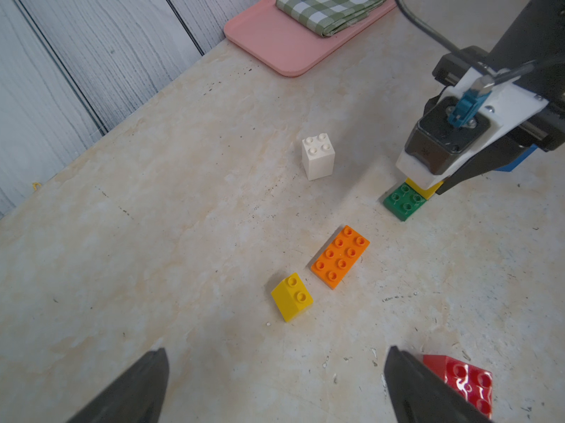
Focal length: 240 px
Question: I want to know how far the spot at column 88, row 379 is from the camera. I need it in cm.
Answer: Estimated at 21.8 cm.

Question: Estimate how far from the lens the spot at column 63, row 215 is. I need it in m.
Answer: About 0.306 m from the camera.

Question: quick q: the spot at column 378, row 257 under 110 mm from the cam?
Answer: Nope.

